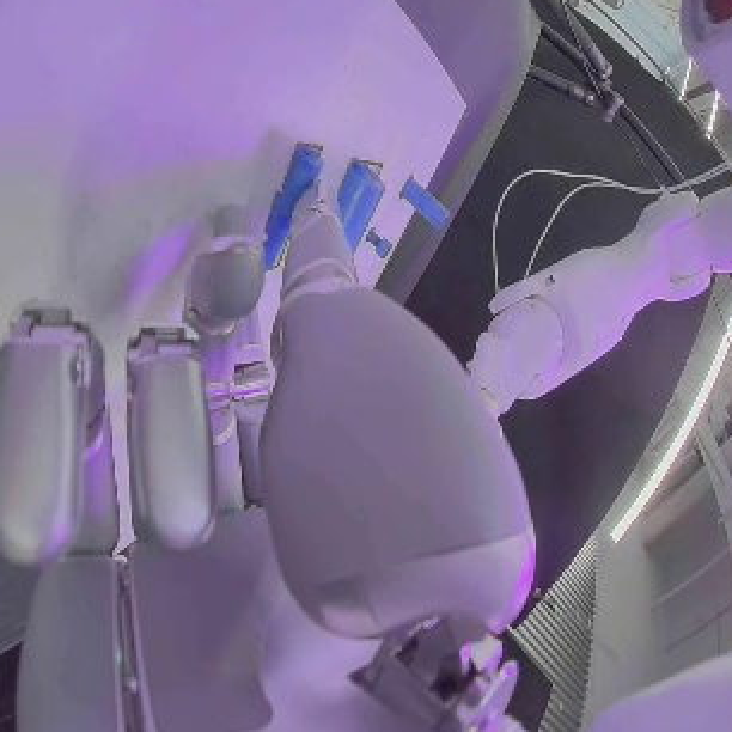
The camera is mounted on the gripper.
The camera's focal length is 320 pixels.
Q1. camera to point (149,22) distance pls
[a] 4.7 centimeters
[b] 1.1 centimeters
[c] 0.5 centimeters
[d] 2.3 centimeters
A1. [a]

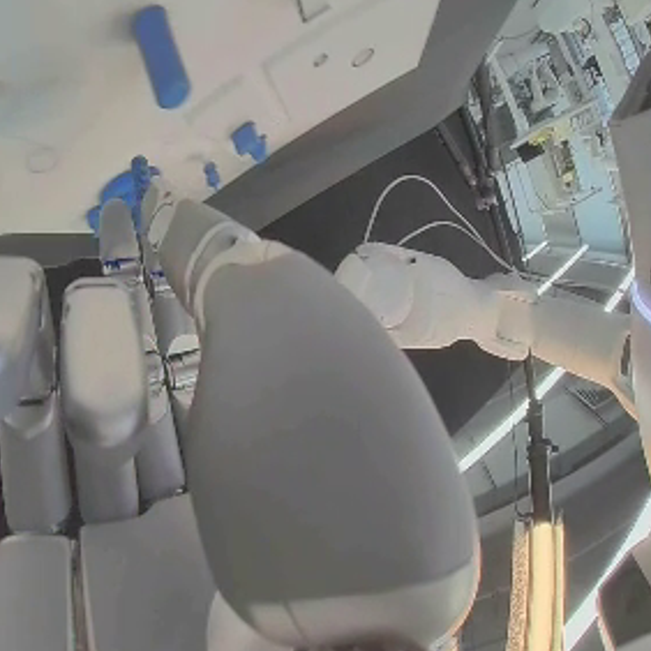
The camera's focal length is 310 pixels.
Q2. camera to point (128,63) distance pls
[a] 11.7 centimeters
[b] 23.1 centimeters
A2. [a]

